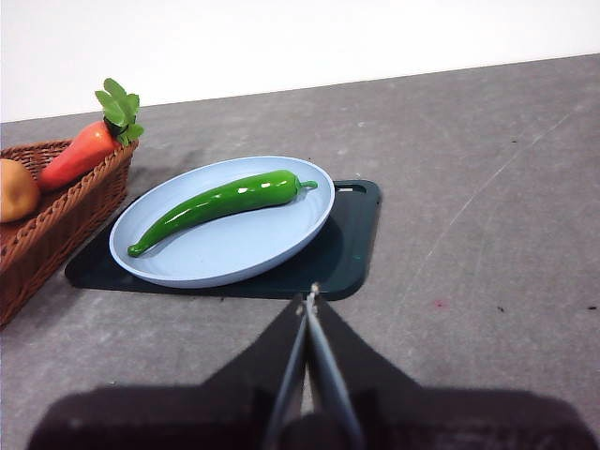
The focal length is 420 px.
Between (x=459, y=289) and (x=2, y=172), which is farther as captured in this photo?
(x=2, y=172)

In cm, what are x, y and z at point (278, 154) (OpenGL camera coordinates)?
(-3.6, 8.6, -52.4)

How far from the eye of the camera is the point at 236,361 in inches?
3.47

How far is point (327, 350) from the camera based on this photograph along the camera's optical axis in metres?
0.09

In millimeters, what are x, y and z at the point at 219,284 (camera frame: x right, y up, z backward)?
(-64, -45, -310)

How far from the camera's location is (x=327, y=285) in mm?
308

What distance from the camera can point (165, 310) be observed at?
1.056 ft

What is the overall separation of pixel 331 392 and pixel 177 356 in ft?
0.72

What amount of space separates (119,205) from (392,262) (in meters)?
0.32

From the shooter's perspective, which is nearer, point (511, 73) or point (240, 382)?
point (240, 382)

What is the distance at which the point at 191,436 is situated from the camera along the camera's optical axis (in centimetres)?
5.3

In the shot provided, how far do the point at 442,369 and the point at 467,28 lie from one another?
56.6 centimetres

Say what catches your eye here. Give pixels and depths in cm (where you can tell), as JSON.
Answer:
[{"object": "plate", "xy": [280, 246]}, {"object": "pepper", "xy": [220, 207], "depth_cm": 39.5}]

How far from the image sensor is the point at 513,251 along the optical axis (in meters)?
0.31

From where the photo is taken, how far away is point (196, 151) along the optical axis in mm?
577

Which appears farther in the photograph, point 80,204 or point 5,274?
point 80,204

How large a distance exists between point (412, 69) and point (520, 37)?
160mm

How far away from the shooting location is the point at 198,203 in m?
0.39
